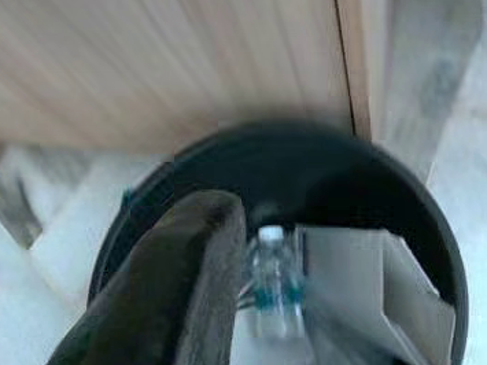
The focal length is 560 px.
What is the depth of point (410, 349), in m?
0.415
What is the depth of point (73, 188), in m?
0.793
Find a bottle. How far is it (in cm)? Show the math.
Position in the image: (276, 276)
Edge pixels: (272, 225), (282, 339)
Apparent size = sqrt((282 - 272)^2 + (339 - 225)^2) = 114 px
Real size: about 12.6 cm
Depth = focal length * real size / apparent size = 560 * 12.6 / 114 = 61.9 cm
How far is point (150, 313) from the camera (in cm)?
6.1
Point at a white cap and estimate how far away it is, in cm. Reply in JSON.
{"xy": [270, 232], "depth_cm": 63.2}
